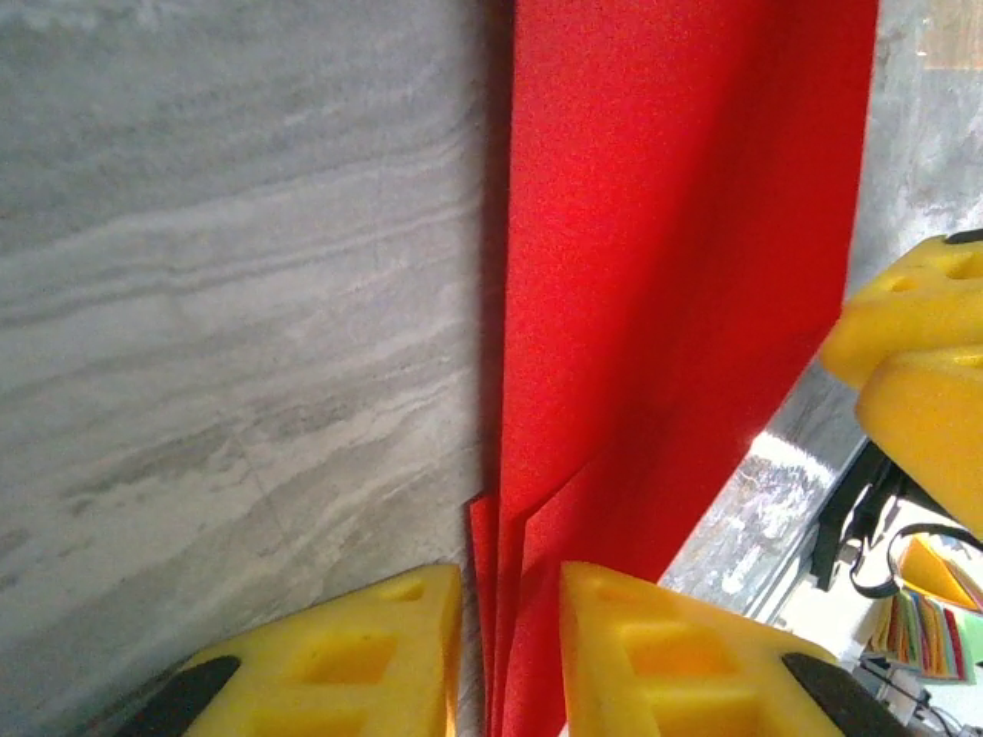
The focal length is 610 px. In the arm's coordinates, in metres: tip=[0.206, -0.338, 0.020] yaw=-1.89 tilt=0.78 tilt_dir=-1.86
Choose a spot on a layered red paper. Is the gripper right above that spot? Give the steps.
Layered red paper: at (687, 131)
Where the gripper would land: (492, 584)
Error right in the picture ≈ 0.043 m
Error up in the picture ≈ 0.065 m
Picture right, in the arm's axes = (cos(yaw), sin(yaw)) = (cos(-1.89), sin(-1.89)) = (-0.314, -0.949)
Picture up, in the arm's axes = (-sin(yaw), cos(yaw)) = (0.949, -0.314)
Move = error right × picture right + error up × picture up = 0.043 × (-0.314, -0.949) + 0.065 × (0.949, -0.314) = (0.048, -0.061) m
Goal = tip + move = (0.206, -0.338) + (0.048, -0.061) = (0.254, -0.399) m
Distance to move = √(0.048² + (-0.061)²) = 0.078 m
Lined up (within 0.02 m)? 0.078 ≥ 0.02, so no
